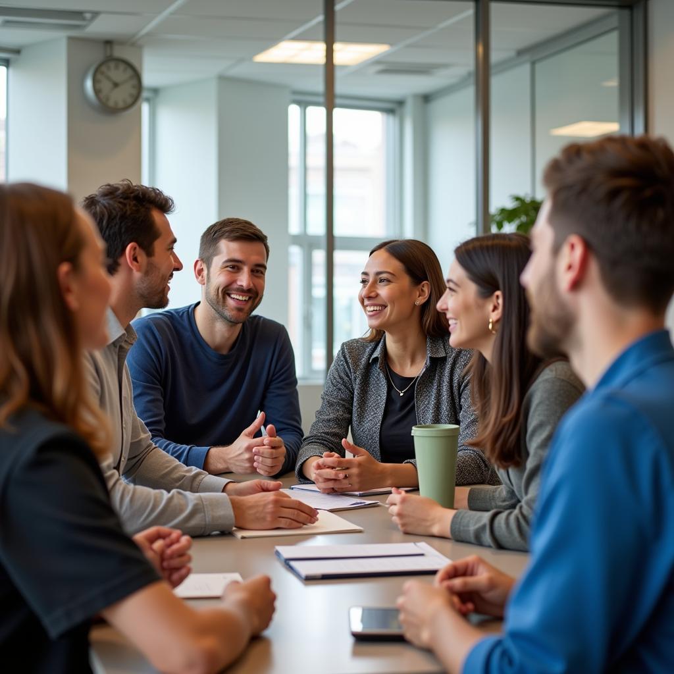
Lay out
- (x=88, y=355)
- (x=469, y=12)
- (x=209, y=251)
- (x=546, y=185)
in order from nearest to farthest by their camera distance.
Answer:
1. (x=546, y=185)
2. (x=88, y=355)
3. (x=209, y=251)
4. (x=469, y=12)

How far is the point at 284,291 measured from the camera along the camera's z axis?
679cm

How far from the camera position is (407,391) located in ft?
8.80

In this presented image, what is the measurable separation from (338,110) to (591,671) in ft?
22.3

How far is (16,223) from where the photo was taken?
0.99 meters

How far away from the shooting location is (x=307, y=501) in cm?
211

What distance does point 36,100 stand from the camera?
5508 mm

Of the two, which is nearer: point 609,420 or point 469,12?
point 609,420

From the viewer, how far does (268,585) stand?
1.28 m

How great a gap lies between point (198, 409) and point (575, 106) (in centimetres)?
372

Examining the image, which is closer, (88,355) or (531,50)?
(88,355)

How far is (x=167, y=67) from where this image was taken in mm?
6051

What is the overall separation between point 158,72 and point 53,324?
5.55 m

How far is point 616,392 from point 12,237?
0.66m

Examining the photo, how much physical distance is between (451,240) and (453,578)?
5956 millimetres

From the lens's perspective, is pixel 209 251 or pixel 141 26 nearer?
pixel 209 251

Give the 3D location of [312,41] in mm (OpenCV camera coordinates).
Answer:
(-149, -1830, 5598)

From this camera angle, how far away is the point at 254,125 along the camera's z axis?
6.57m

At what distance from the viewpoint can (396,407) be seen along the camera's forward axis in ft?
8.78

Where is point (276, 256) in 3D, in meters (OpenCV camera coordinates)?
(-0.46, -0.61, 6.83)

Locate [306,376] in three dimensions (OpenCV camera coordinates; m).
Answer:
(-0.24, 0.31, 7.07)

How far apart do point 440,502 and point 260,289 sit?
1.35 m

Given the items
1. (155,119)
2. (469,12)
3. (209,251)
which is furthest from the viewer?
(155,119)
